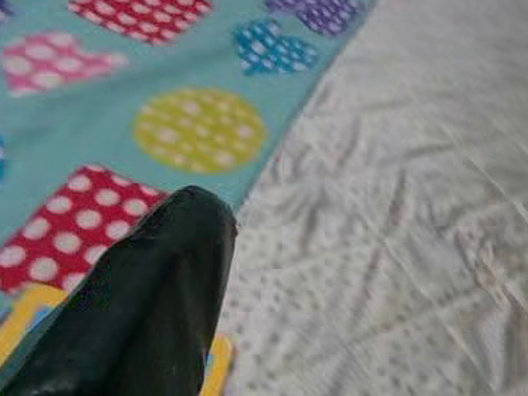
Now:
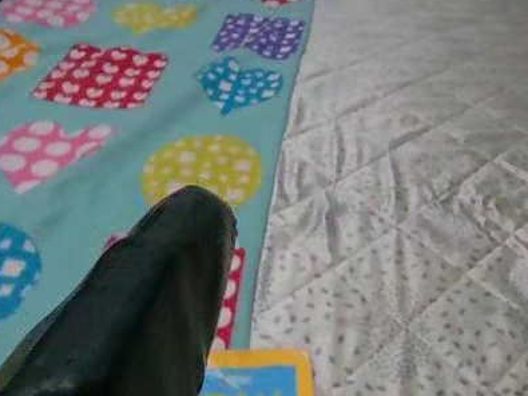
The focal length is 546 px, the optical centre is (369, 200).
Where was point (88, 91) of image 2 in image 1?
[122, 17]
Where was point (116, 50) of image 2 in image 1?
out of view
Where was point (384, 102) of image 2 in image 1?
[415, 107]
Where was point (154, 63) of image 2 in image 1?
[196, 6]
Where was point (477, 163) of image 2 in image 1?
[490, 198]
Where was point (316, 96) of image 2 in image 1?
[347, 83]
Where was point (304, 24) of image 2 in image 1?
[362, 7]
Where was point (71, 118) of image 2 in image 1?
[93, 38]
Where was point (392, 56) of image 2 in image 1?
[441, 63]
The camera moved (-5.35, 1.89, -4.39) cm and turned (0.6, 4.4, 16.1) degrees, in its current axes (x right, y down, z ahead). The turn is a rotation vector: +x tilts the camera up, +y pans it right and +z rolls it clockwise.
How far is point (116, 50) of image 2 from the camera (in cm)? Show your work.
In image 1: out of view, so can't triangulate
Estimated depth ≈ 78.7 cm
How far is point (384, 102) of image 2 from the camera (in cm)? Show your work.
In image 1: (415, 107)
Lens distortion: small
Corrected for the turn = (415, 107) rotated by (-0.6, -4.4, -16.1) degrees = (347, 110)
Parallax in x = 347 - 384 = -37 px
Pixels from centre = 347 - 369 = -22 px
Depth = (focal length · move right - pixels from centre · move ahead) / parallax = (546 · (-5.35) - (-22) · (-4.39)) / (-37) = (-2921.1 - 96.58) / (-37) = -3017.68 / (-37) = 81.6 cm
